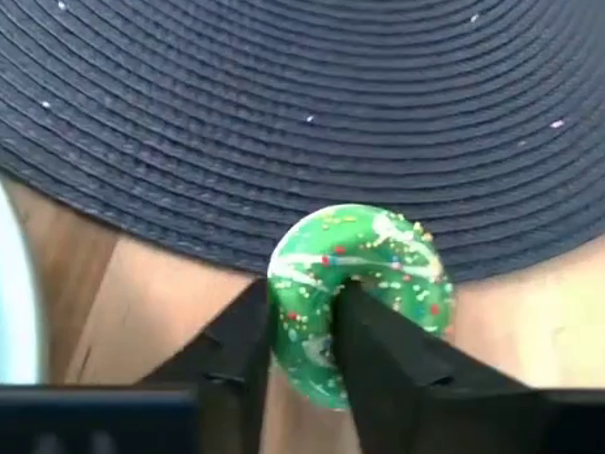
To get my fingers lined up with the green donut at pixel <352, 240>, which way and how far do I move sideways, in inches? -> Right 0.3 in.
